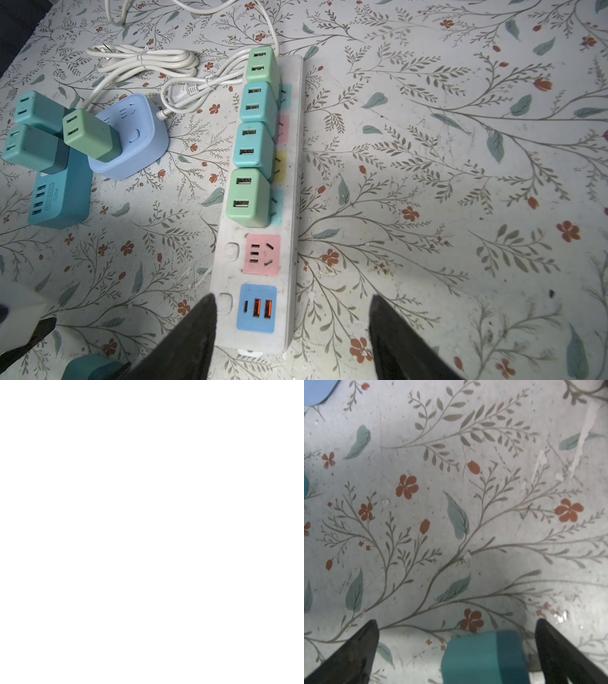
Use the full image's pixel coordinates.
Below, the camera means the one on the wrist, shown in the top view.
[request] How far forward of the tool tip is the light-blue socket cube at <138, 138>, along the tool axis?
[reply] About 8.2in
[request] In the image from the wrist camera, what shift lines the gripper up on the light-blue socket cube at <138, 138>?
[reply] Left: 7.6in, up: 0.6in
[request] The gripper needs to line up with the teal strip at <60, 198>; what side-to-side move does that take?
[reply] Left: 11.3in
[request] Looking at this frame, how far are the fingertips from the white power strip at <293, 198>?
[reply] About 4.9in
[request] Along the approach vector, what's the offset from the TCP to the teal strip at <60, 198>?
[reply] About 6.7in
